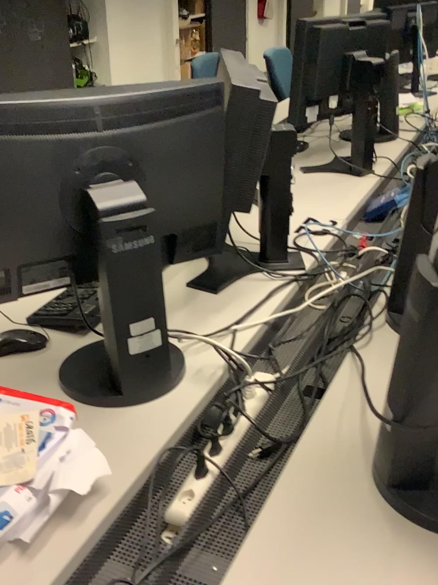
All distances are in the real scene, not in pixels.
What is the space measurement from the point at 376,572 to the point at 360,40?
1.94 meters

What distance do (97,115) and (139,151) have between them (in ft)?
0.33

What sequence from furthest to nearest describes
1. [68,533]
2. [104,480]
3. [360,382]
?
[360,382] → [104,480] → [68,533]

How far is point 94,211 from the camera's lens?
1150mm

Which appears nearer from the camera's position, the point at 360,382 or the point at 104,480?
the point at 104,480

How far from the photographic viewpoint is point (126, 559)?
1.01m

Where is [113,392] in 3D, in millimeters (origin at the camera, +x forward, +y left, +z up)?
(1253, 190, -179)

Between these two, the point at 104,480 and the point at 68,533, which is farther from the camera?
the point at 104,480

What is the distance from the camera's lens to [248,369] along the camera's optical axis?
1.41 m

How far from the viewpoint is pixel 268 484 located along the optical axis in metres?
1.18

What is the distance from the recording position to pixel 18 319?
152cm

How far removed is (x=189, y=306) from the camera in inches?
62.8

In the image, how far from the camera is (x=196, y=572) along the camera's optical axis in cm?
101

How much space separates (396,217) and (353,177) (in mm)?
321

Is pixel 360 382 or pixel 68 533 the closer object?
pixel 68 533

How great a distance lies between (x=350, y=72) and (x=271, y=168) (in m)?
1.03

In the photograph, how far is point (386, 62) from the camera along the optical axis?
2.48 meters

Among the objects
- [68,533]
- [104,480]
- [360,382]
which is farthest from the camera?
[360,382]

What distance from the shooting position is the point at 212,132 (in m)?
1.31

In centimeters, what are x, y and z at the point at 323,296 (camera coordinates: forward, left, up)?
(175, -26, -1)

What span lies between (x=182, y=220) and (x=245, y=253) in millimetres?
546

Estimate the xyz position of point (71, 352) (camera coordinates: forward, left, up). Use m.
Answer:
(1.43, 0.30, -0.12)

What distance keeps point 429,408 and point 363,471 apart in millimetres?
203
